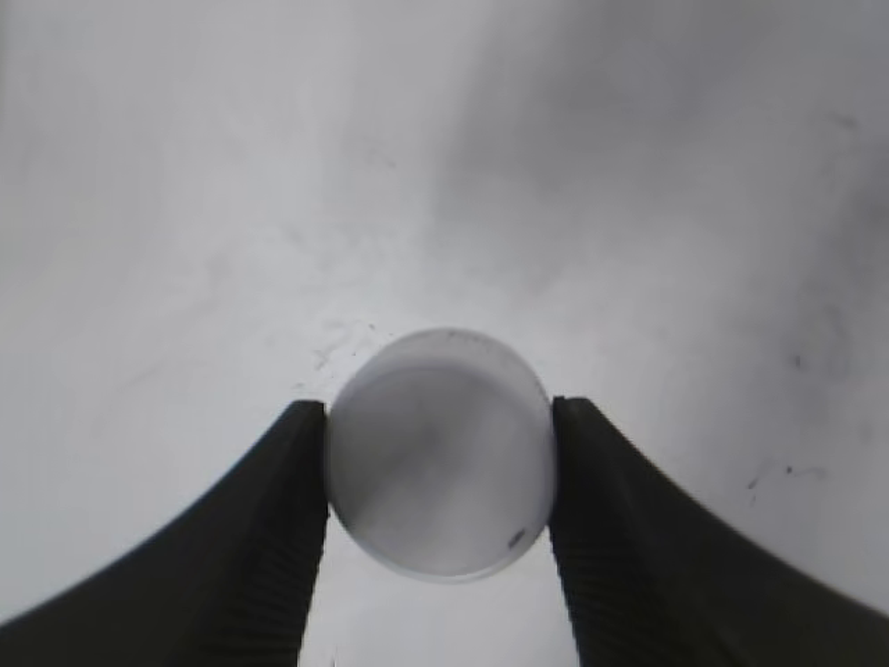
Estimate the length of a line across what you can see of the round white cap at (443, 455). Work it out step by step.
Real size ≈ 3.7 cm
Opposite edges: (325, 455), (554, 455)
Apparent size = 554 - 325 = 229 px
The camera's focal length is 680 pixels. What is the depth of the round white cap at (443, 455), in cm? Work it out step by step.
Depth = focal length · real size / apparent size = 680 · 3.7 / 229 = 11.0 cm
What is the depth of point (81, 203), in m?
0.193
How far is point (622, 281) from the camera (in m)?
0.173
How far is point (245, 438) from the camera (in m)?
0.206
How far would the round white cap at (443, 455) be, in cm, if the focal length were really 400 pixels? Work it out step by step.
Depth = focal length · real size / apparent size = 400 · 3.7 / 229 = 6.5 cm
